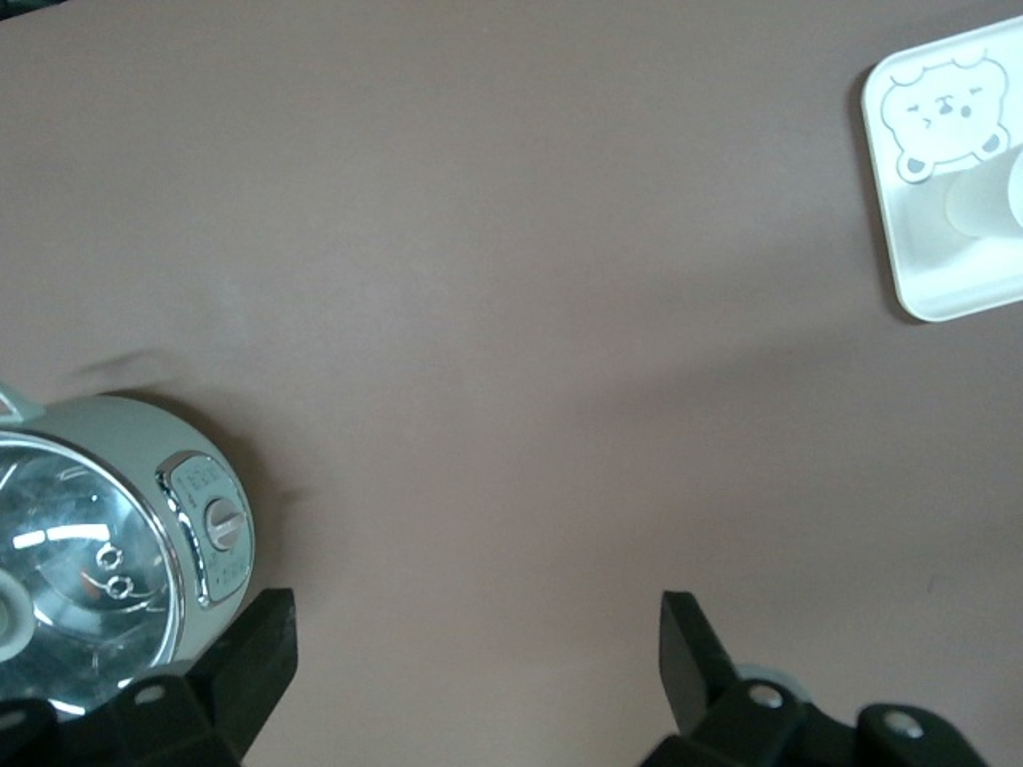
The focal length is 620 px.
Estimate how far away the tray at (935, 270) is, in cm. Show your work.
Physical size ≈ 22.5 cm
Opposite edges: (942, 40), (942, 320)
Apparent size = 320 - 40 = 280 px
Depth = focal length · physical size / apparent size = 620 · 22.5 / 280 = 49.8 cm
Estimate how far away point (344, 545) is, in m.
0.569
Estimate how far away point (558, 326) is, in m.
0.537
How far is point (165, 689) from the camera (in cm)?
10.6
